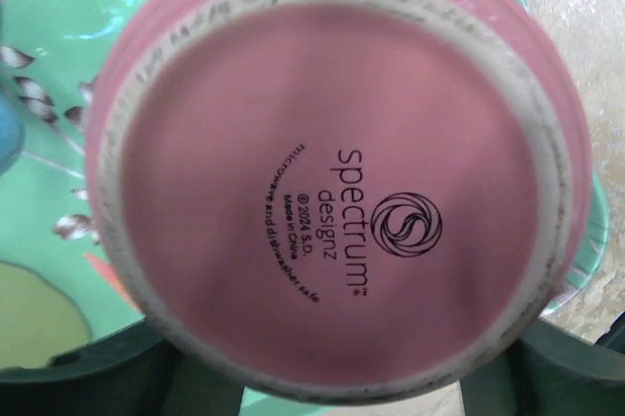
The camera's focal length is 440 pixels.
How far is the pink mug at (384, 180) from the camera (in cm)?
7.6
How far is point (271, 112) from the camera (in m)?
0.069
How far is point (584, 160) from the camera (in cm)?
7.4
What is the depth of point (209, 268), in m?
0.078
